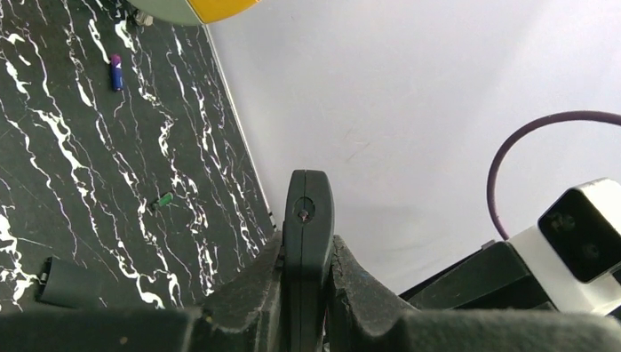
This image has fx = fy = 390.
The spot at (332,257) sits 112 mm from the camera.
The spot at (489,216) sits 765 mm from the camera.
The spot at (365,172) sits 800 mm from the camera.
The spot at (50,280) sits 331 mm from the camera.
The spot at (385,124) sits 763 mm from the camera.
